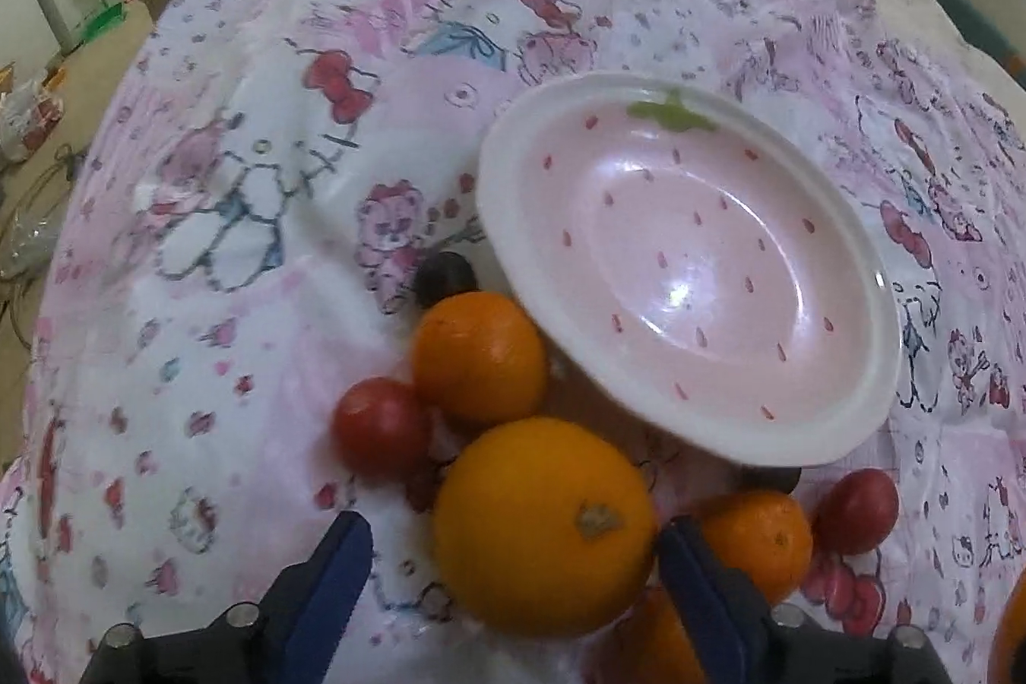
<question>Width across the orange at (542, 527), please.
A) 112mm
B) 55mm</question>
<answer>B</answer>
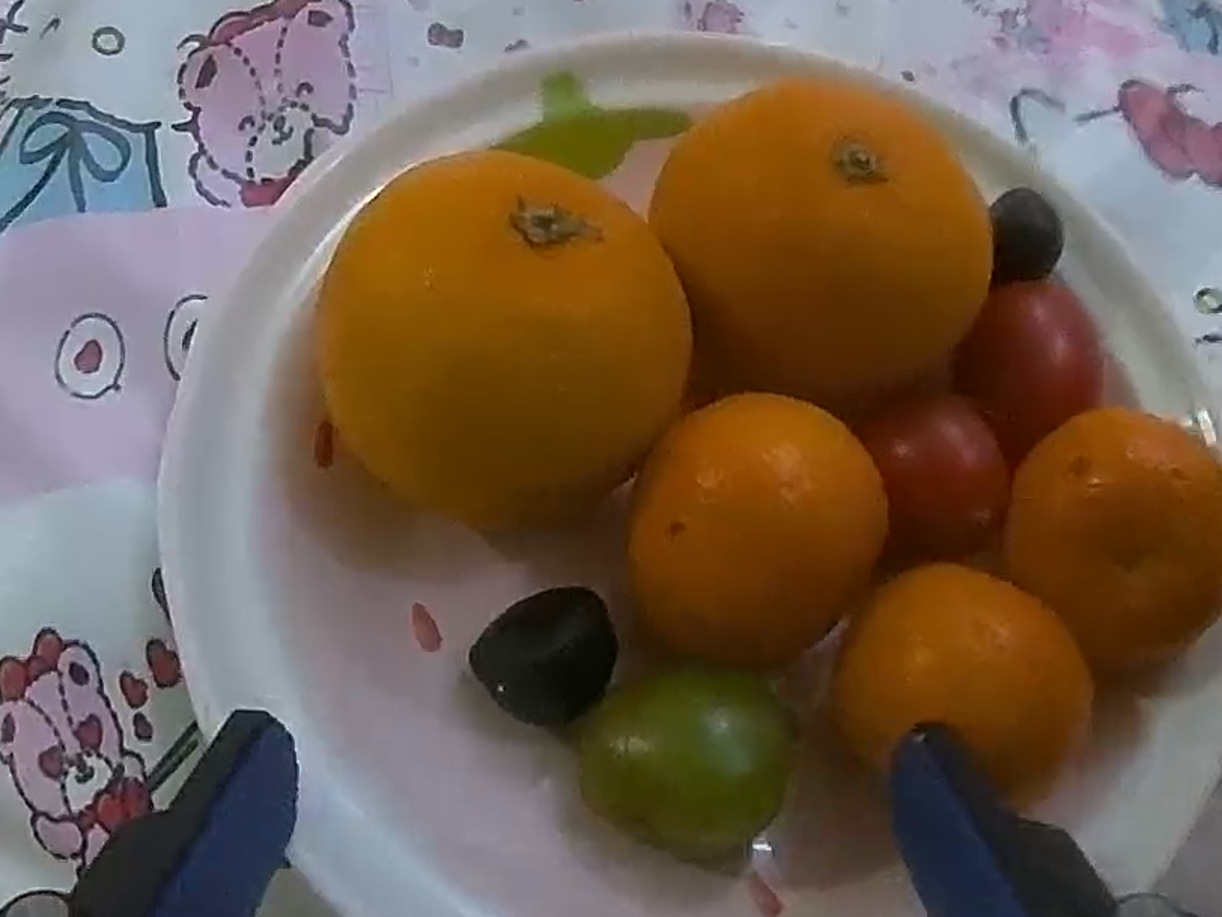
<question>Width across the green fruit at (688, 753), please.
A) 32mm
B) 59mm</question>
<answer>A</answer>
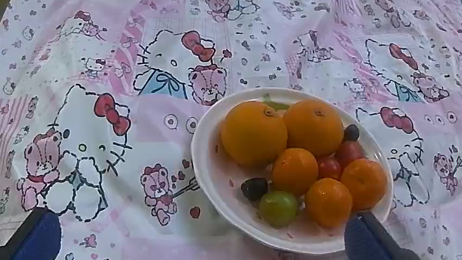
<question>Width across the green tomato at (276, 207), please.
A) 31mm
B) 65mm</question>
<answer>A</answer>
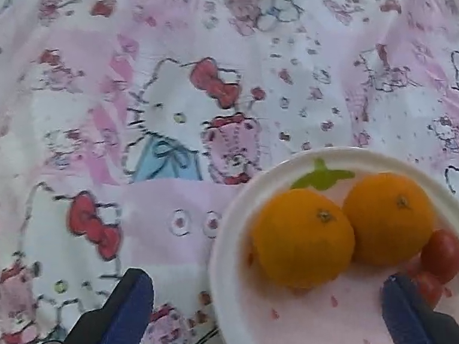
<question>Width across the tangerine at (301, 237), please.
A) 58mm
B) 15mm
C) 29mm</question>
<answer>A</answer>
